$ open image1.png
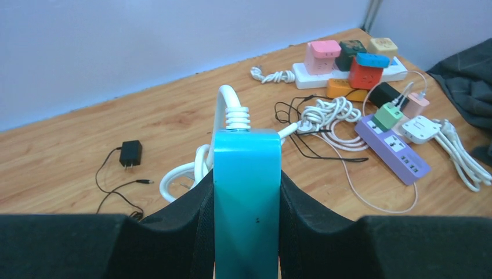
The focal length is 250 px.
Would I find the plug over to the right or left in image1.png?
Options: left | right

left

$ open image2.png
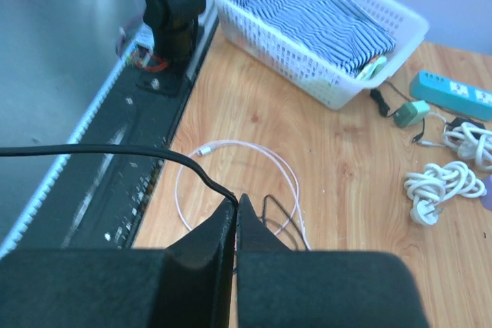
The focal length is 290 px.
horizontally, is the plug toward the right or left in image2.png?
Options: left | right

right

